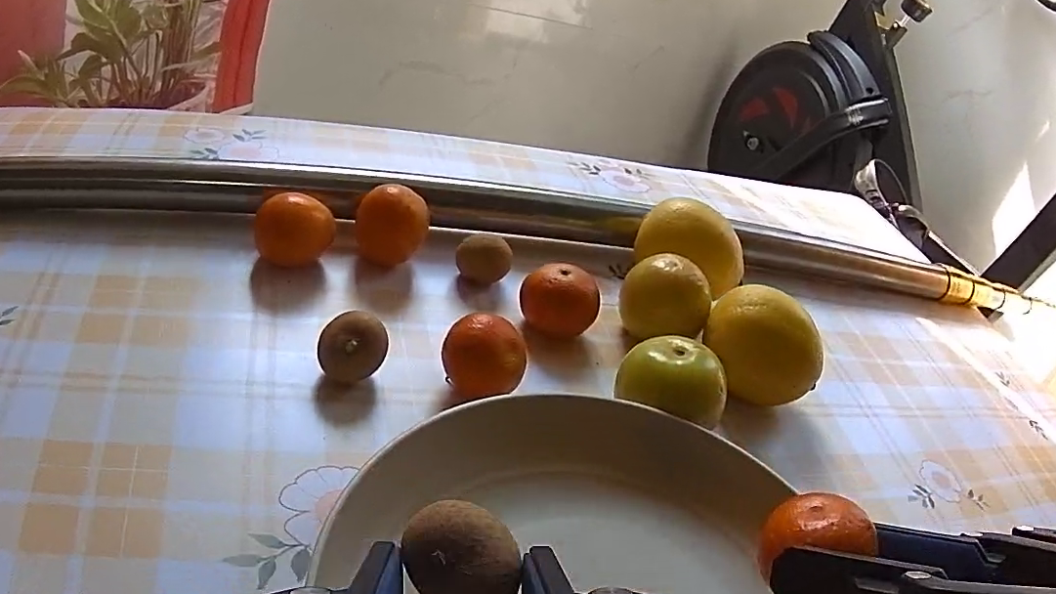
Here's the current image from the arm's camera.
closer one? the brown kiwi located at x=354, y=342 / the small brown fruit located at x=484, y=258 brown kiwi
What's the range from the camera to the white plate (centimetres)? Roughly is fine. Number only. 27
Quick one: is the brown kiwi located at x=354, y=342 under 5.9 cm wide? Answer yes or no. Yes.
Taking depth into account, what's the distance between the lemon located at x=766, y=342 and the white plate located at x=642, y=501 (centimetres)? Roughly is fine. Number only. 11
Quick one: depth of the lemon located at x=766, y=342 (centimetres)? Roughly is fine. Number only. 31
